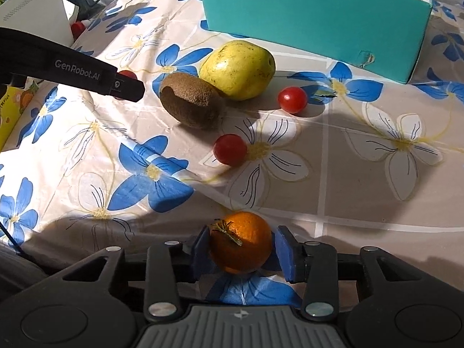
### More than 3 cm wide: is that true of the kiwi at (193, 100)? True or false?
true

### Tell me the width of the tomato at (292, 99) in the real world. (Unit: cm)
approximately 2.7 cm

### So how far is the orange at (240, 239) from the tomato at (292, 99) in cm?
approximately 15.6 cm

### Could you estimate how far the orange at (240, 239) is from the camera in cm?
approximately 12.3 cm

